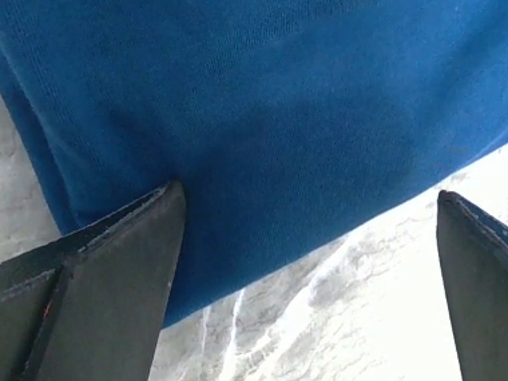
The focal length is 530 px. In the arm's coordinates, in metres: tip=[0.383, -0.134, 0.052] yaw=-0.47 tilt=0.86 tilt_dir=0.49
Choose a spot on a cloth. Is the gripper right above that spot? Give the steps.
Cloth: at (288, 14)
Spot straight below the gripper: (289, 189)
Error right in the image ≈ 0.002 m
Error up in the image ≈ 0.051 m
Image right, in the arm's axes = (cos(yaw), sin(yaw)) = (cos(-0.47), sin(-0.47)) = (0.892, -0.453)
Image up, in the arm's axes = (-sin(yaw), cos(yaw)) = (0.453, 0.892)
Move = error right × image right + error up × image up = 0.002 × (0.892, -0.453) + 0.051 × (0.453, 0.892) = (0.025, 0.045) m
New position = tip + move = (0.383, -0.134) + (0.025, 0.045) = (0.408, -0.089) m
Distance to move = √(0.025² + 0.045²) = 0.051 m
Lined up (within 0.02 m)? 0.051 ≥ 0.02, so no
